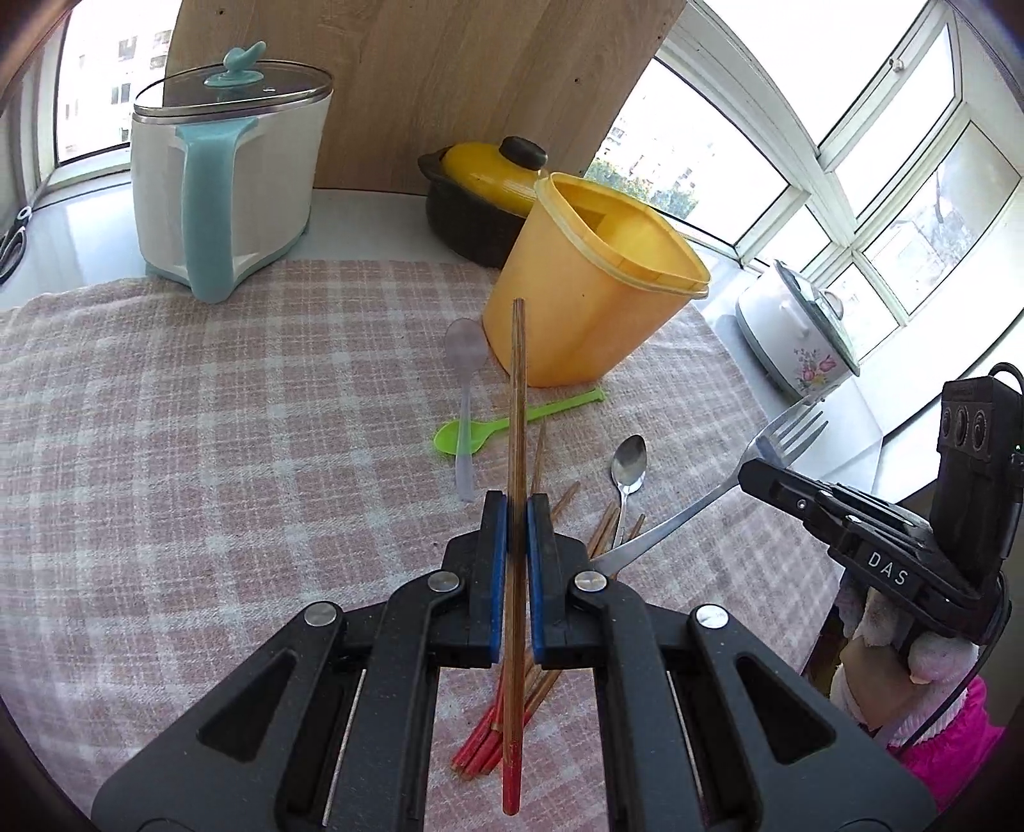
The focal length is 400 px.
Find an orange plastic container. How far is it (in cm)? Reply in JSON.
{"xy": [596, 301], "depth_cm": 23.7}
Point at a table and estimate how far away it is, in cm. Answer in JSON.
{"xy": [192, 448], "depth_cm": 17.7}
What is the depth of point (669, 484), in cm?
33.7
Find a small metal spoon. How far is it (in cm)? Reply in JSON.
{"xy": [629, 471], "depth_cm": 32.2}
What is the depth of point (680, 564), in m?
0.29
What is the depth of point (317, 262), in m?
0.30
